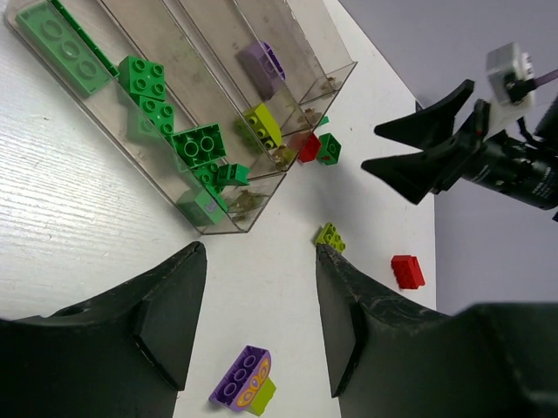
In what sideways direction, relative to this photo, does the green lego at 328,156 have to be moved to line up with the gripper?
left
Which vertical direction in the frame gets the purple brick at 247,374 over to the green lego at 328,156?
up
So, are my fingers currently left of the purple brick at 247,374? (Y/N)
N
